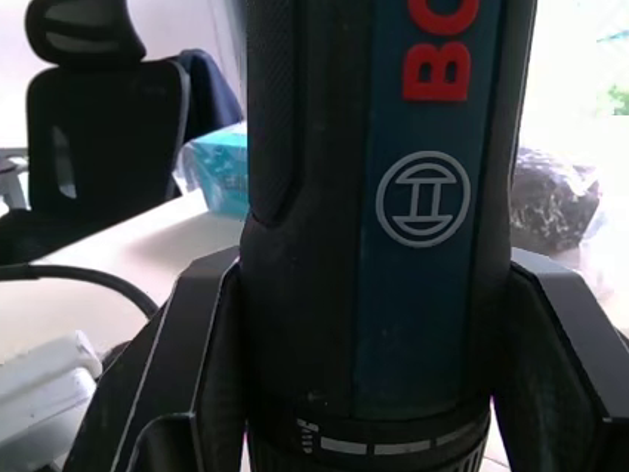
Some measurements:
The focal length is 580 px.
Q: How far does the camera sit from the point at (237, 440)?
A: Roughly 7.7 centimeters from the viewpoint.
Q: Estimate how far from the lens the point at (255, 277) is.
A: Close to 7.6 centimeters.
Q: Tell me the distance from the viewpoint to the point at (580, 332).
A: About 6.6 centimeters from the camera.
